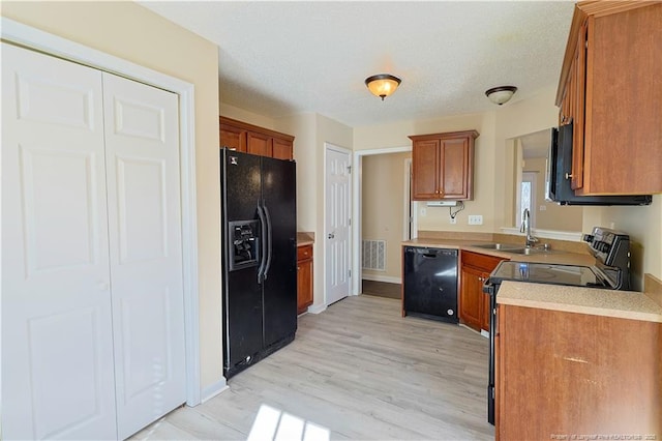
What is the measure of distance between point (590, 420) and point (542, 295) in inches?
22.2

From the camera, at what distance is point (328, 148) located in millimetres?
4363

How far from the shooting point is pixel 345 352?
311cm

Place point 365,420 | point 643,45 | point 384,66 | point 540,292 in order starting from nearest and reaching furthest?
1. point 643,45
2. point 540,292
3. point 365,420
4. point 384,66

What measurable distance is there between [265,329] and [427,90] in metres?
2.69

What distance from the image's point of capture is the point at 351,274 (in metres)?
5.02

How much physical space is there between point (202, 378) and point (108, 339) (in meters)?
0.73

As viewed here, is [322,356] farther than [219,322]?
Yes

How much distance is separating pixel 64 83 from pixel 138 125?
1.22 ft

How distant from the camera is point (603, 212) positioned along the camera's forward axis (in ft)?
9.18

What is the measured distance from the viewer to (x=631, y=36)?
1.43 metres

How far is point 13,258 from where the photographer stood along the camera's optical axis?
1487mm

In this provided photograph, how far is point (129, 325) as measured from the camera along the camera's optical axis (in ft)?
6.35

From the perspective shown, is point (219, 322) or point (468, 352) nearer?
point (219, 322)

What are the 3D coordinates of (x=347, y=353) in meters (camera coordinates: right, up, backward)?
(0.14, -1.20, -3.08)

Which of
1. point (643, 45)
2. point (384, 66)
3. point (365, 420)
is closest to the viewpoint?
point (643, 45)

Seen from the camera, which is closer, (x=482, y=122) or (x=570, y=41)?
(x=570, y=41)

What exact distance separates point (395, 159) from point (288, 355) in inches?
149

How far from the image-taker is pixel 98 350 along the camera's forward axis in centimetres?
180

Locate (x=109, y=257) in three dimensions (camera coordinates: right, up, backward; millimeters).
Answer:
(-1182, -196, -1822)

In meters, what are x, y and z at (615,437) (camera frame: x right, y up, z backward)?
(1.25, -0.95, -1.51)

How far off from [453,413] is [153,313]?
1.98 metres

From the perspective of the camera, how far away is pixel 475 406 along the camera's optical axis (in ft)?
7.46
